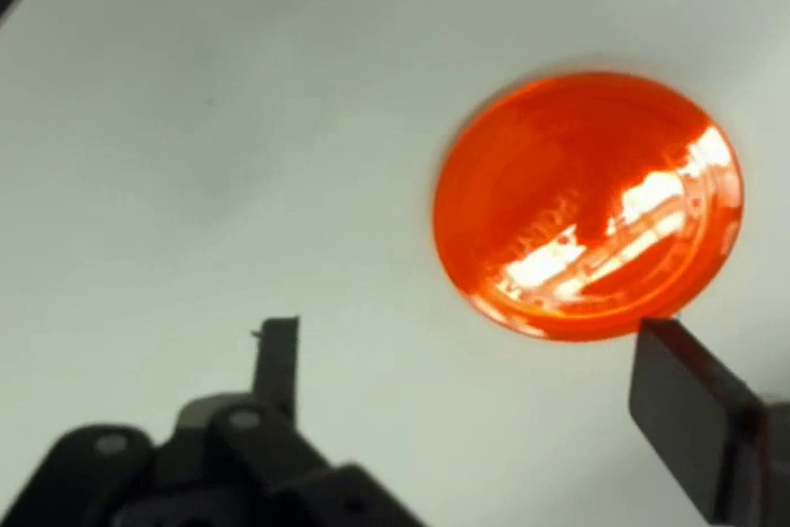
Prompt: Quick check: width of the orange disc, in inches? Roughly is fine.
Response: 3 inches

Prompt: How far away from the viewer does the orange disc sit, in inches? Roughly is fine.
Response: Approximately 8 inches.

